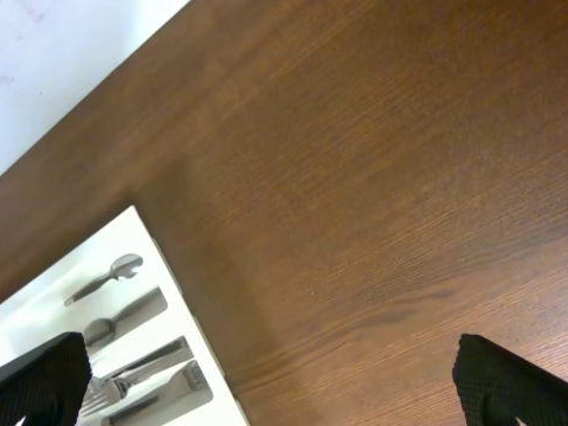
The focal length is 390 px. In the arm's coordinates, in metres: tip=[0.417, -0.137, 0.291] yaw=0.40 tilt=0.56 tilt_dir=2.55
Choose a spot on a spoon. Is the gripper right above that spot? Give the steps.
Spoon: pixel (124, 266)
Spot straight below the gripper: (367, 256)
Error right in the picture: about -0.285 m
Error up in the picture: about -0.021 m
Picture right, in the arm's axes = (cos(yaw), sin(yaw)) = (cos(0.40), sin(0.40)) = (0.921, 0.389)
Picture up, in the arm's axes = (-sin(yaw), cos(yaw)) = (-0.389, 0.921)
Move = error right * picture right + error up * picture up = -0.285 * (0.921, 0.389) + (-0.021) * (-0.389, 0.921) = (-0.254, -0.130) m
Target = tip + move = (0.417, -0.137) + (-0.254, -0.130) = (0.163, -0.267) m
Distance to move = sqrt((-0.254)^2 + (-0.130)^2) = 0.285 m
Lined up (within 0.02 m)? 0.285 >= 0.02, so no
